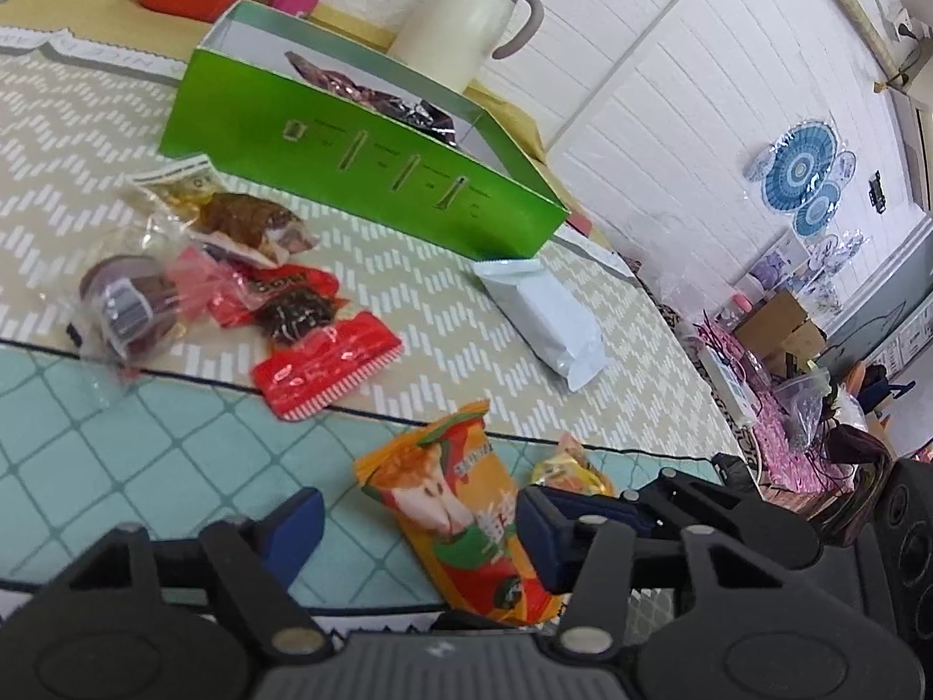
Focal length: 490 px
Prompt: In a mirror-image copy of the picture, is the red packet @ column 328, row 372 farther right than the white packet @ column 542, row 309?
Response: yes

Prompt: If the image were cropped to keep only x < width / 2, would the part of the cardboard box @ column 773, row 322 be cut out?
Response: yes

